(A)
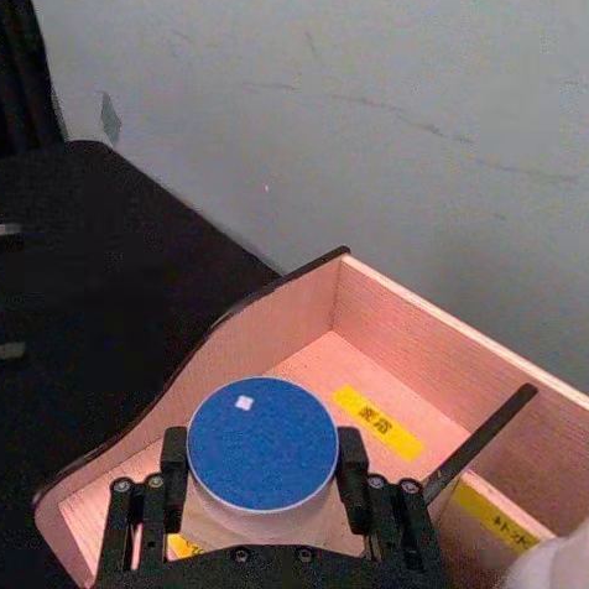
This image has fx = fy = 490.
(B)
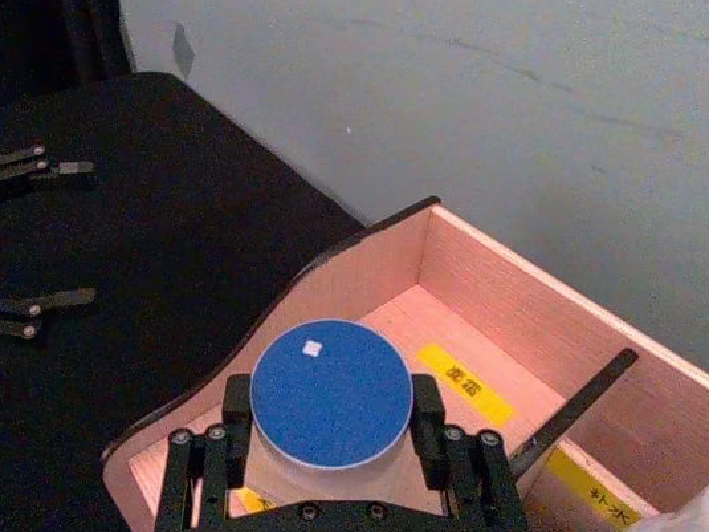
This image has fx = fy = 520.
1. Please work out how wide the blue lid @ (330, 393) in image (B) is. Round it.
I'd put it at 5 cm.
